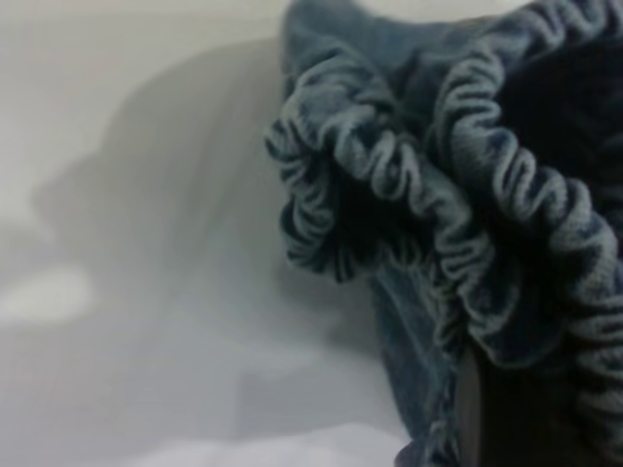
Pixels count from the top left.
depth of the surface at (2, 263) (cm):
24.0
